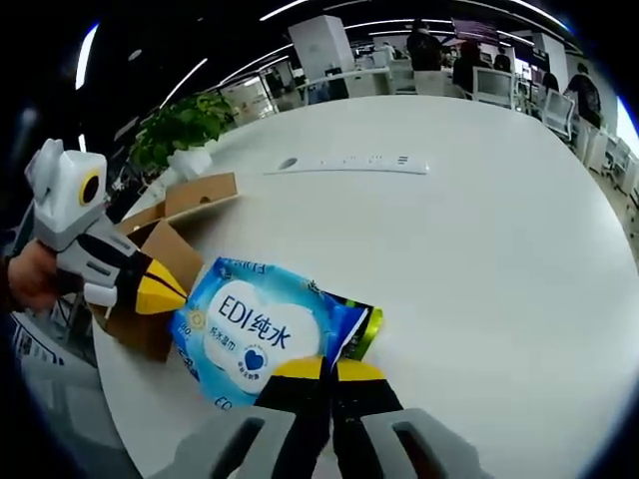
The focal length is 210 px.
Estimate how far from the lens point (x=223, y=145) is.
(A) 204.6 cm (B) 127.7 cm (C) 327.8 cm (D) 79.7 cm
(D) 79.7 cm
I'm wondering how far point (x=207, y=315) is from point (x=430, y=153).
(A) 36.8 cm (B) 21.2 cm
(A) 36.8 cm
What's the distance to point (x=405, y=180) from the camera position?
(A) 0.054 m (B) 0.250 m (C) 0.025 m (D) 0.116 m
(B) 0.250 m
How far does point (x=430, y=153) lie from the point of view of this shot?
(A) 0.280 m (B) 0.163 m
(A) 0.280 m
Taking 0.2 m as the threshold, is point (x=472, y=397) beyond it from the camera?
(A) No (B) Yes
(A) No
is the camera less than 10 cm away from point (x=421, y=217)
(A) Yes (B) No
(B) No
